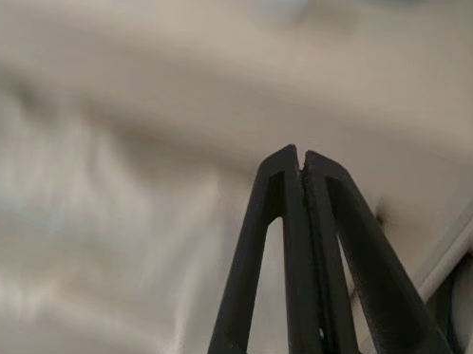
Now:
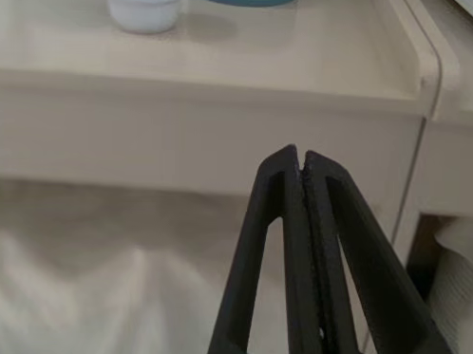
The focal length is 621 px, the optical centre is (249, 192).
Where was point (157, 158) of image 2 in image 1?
[252, 136]
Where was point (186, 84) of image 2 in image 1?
[294, 89]
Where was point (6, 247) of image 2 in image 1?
[101, 140]
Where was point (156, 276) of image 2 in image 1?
[222, 207]
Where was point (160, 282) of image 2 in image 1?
[225, 212]
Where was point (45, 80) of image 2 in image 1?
[171, 52]
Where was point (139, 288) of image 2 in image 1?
[207, 209]
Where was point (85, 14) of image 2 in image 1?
out of view
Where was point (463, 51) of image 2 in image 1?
out of view
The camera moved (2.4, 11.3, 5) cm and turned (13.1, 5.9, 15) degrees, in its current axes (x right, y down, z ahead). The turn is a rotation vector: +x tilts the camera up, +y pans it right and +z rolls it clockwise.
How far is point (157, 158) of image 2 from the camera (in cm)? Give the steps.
Same point in image 1: (252, 136)
Lens distortion: small
With the camera's turn undone = (252, 136) rotated by (-13.1, -5.9, -15) degrees = (192, 287)
Parallax in y = 287 - 158 = 129 px
Pixels from centre = 287 - 192 = 95 px
Depth = (focal length * move down - pixels from centre * move ahead) / parallax = (621 * 11.3 - 95 * 5) / 129 = (7017.3 - 475) / 129 = 6542.3 / 129 = 50.7 cm
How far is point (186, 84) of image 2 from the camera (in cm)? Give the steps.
Same point in image 1: (294, 89)
Lens distortion: small
With the camera's turn undone = (294, 89) rotated by (-13.1, -5.9, -15) degrees = (221, 231)
Parallax in y = 231 - 84 = 147 px
Pixels from centre = 231 - 192 = 39 px
Depth = (focal length * move down - pixels from centre * move ahead) / parallax = (621 * 11.3 - 39 * 5) / 147 = (7017.3 - 195) / 147 = 6822.3 / 147 = 46.4 cm
